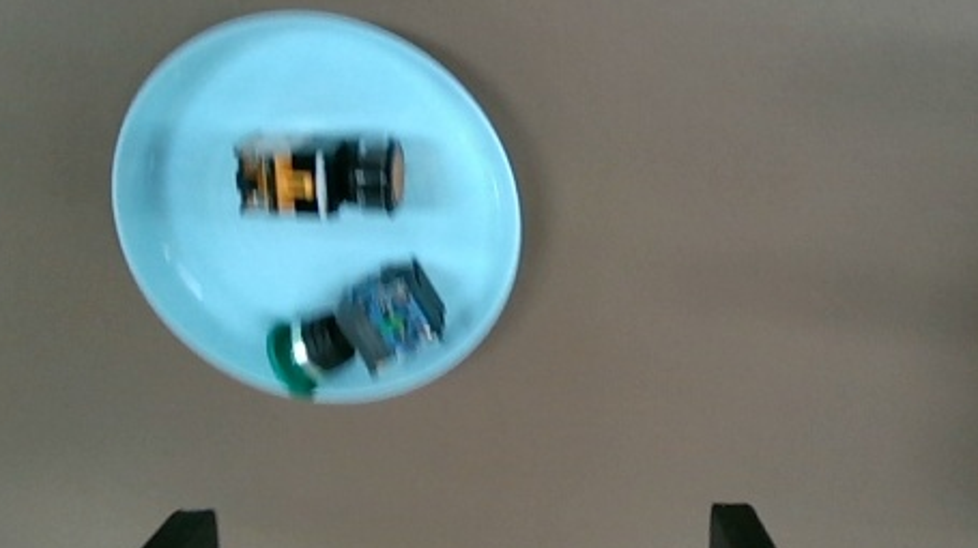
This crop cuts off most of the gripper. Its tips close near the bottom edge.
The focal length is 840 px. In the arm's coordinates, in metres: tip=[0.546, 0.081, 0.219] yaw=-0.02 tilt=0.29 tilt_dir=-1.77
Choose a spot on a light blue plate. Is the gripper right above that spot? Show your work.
Light blue plate: at (183, 252)
Spot straight below the gripper: (525, 158)
Offset right in the image ≈ -0.165 m
Offset up in the image ≈ -0.044 m
Image right, in the arm's axes = (cos(yaw), sin(yaw)) = (cos(-0.02), sin(-0.02)) = (1.000, -0.020)
Image up, in the arm's axes = (-sin(yaw), cos(yaw)) = (0.020, 1.000)
Move = offset right · image right + offset up · image up = -0.165 · (1.000, -0.020) + (-0.044) · (0.020, 1.000) = (-0.166, -0.041) m
Target = tip + move = (0.546, 0.081) + (-0.166, -0.041) = (0.380, 0.040) m
Length of the move = √((-0.166)² + (-0.041)²) = 0.171 m
Lined up (within 0.02 m)? 0.171 ≥ 0.02, so no
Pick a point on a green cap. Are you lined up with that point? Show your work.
Green cap: at (355, 327)
Spot straight below the gripper: (525, 158)
Offset right in the image ≈ -0.077 m
Offset up in the image ≈ -0.069 m
Image right, in the arm's axes = (cos(yaw), sin(yaw)) = (cos(-0.02), sin(-0.02)) = (1.000, -0.020)
Image up, in the arm's axes = (-sin(yaw), cos(yaw)) = (0.020, 1.000)
Move = offset right · image right + offset up · image up = -0.077 · (1.000, -0.020) + (-0.069) · (0.020, 1.000) = (-0.078, -0.067) m
Target = tip + move = (0.546, 0.081) + (-0.078, -0.067) = (0.468, 0.014) m
Length of the move = √((-0.078)² + (-0.067)²) = 0.103 m
Lined up (within 0.02 m)? 0.103 ≥ 0.02, so no
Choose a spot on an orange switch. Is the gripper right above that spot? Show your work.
Orange switch: at (319, 177)
Spot straight below the gripper: (525, 158)
Offset right in the image ≈ -0.083 m
Offset up in the image ≈ 0.006 m, after correcting for the viewing angle (in raw pixels, the point is below the landing spot)
Image right, in the arm's axes = (cos(yaw), sin(yaw)) = (cos(-0.02), sin(-0.02)) = (1.000, -0.020)
Image up, in the arm's axes = (-sin(yaw), cos(yaw)) = (0.020, 1.000)
Move = offset right · image right + offset up · image up = -0.083 · (1.000, -0.020) + 0.006 · (0.020, 1.000) = (-0.083, 0.008) m
Target = tip + move = (0.546, 0.081) + (-0.083, 0.008) = (0.463, 0.089) m
Length of the move = √((-0.083)² + 0.008²) = 0.083 m
Lined up (within 0.02 m)? 0.083 ≥ 0.02, so no
